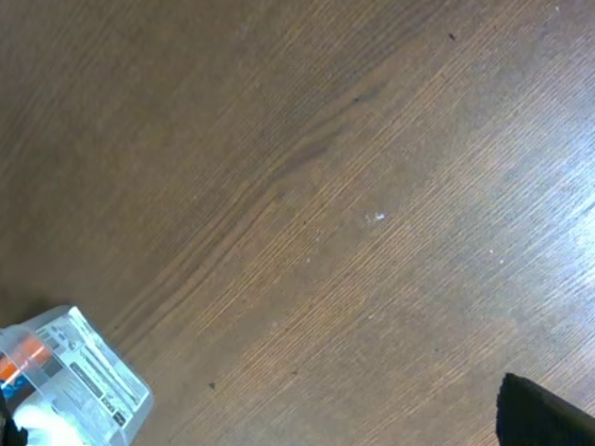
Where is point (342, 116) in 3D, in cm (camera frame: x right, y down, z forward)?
(2.9, -7.2, 32.9)

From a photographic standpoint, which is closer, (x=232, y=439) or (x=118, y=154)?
(x=118, y=154)

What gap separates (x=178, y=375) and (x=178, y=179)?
0.516 feet

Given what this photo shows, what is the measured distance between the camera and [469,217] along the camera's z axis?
1.099 ft

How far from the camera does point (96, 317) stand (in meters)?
0.364

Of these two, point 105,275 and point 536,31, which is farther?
point 105,275

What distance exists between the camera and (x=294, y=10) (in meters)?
0.321

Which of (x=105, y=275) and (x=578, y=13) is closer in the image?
(x=578, y=13)

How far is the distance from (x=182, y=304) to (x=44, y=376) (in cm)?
11.0

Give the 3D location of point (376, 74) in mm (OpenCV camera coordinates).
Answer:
(50, -98, 324)

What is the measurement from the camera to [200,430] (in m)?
0.373

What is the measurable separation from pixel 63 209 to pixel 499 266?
0.323 metres

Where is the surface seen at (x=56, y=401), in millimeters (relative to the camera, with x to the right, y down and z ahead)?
(-152, 113, 277)

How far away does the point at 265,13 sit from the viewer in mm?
322

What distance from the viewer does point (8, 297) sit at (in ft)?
1.203

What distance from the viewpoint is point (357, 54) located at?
32.3 cm

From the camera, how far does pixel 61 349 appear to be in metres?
0.319

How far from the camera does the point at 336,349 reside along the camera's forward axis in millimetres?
355

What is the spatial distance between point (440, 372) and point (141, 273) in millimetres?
233

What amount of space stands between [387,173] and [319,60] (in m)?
0.089

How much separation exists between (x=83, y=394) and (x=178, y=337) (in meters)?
0.082

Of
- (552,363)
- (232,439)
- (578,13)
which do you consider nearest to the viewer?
(578,13)

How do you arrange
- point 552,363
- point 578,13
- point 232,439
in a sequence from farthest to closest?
point 232,439 → point 552,363 → point 578,13
